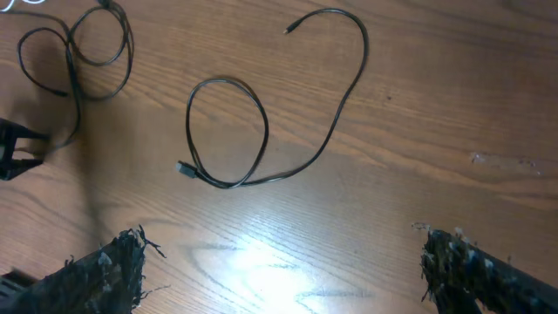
The left-right offset of the small plug seen at (187, 169) with respect to the end effector is 150 mm to the left.
The remaining forward travel before the fingers are even with the small plug seen at (187, 169) is 343 mm.
